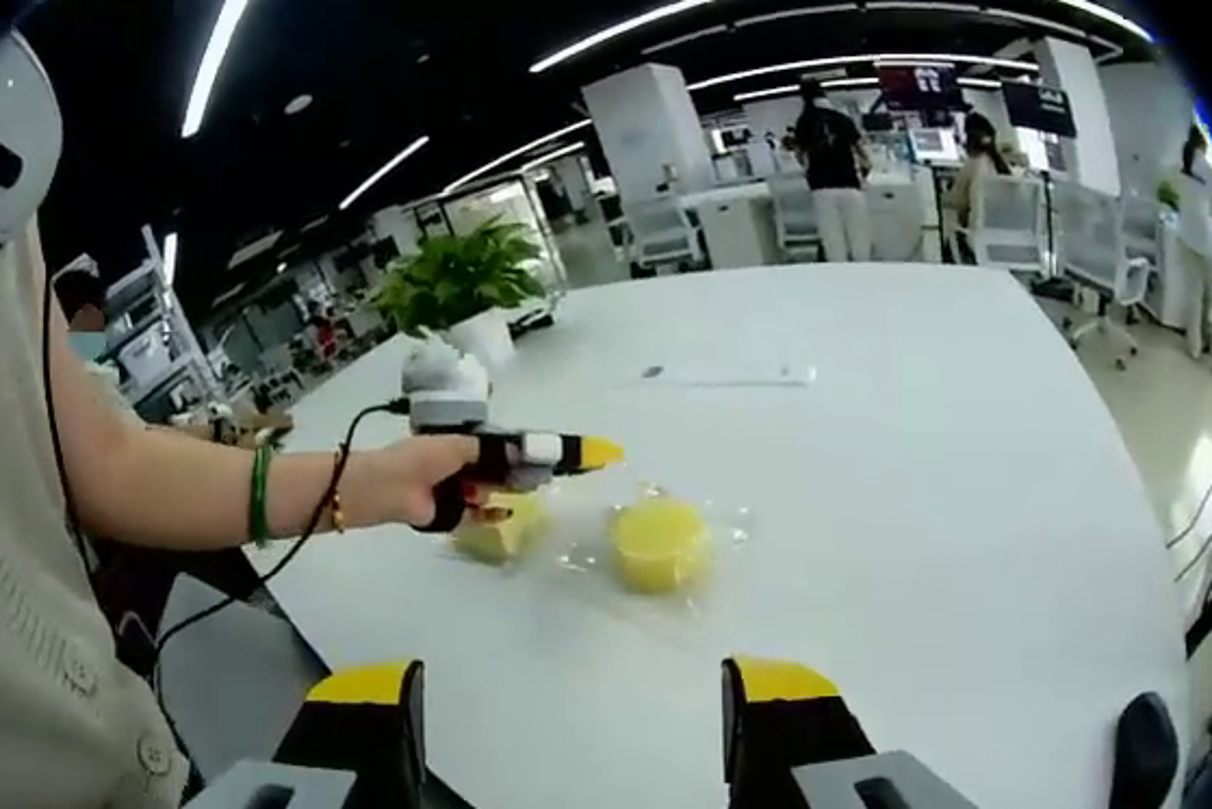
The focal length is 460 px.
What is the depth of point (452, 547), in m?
0.51
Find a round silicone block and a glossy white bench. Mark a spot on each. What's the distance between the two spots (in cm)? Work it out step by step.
Round silicone block: at (658, 541), depth ~ 35.6 cm
Glossy white bench: at (916, 450), depth ~ 36.6 cm
Gap across the image ~ 28.8 cm
Depth gap = 36.6 - 35.6 = 1.0 cm
Distance = sqrt(gap across the image**2 + depth gap**2) = sqrt(28.8**2 + 1.0**2) = 28.8 cm
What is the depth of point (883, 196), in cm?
199.3
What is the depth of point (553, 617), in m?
0.38
